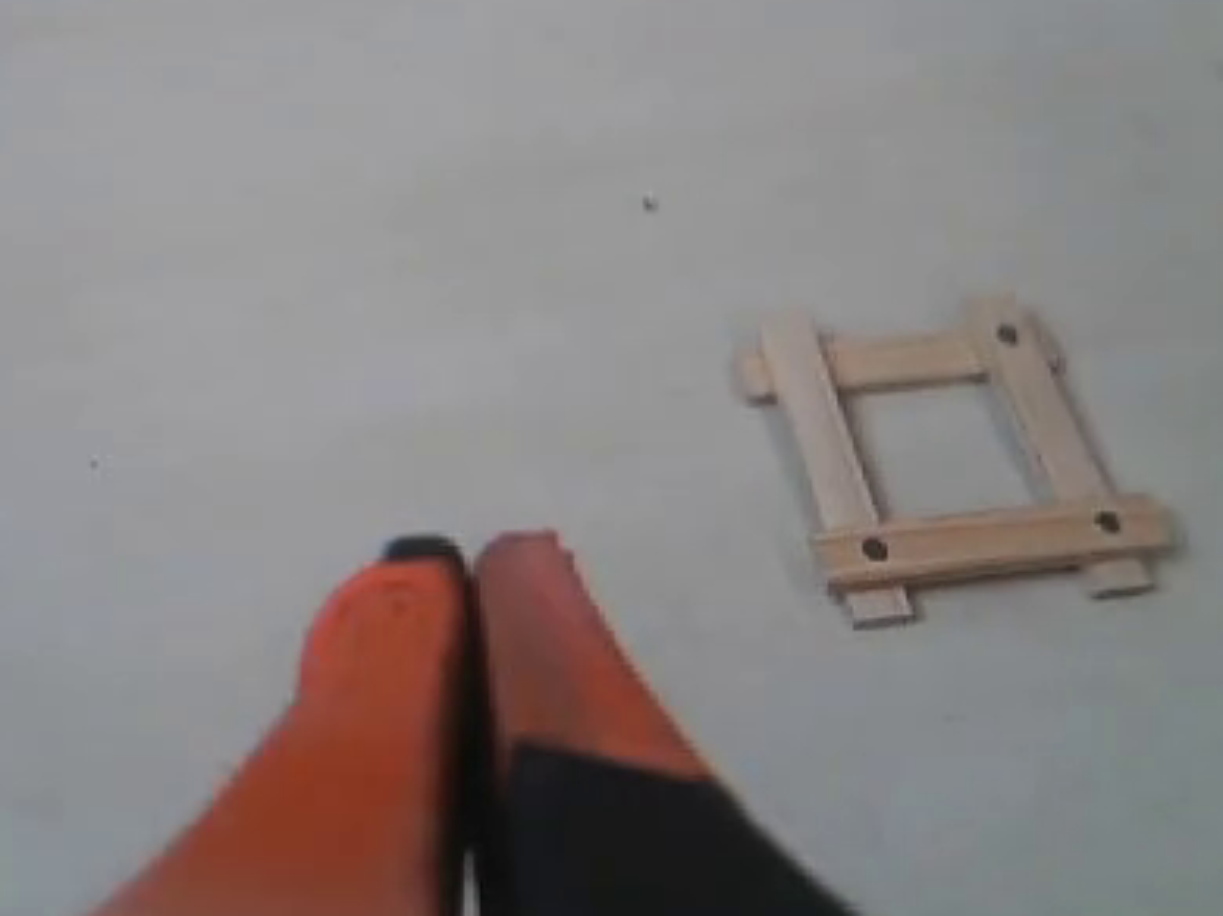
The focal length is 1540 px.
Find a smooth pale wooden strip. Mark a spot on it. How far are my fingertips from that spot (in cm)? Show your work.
Where the fingertips would meet: at (479, 645), depth ≈ 12.0 cm
Smooth pale wooden strip: at (1052, 537), depth ≈ 47.1 cm
Ahead = object depth − fingertip depth = 47.1 − 12.0 = 35.1 cm
Right of the fingertips ≈ 17.9 cm
Down from the fingertips ≈ 6.0 cm
Distance = √(ahead² + right² + down²) = √(35.1² + 17.9² + 6.0²) = 39.9 cm
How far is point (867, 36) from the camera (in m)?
0.655
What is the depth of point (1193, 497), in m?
0.500
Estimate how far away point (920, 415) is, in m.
0.517
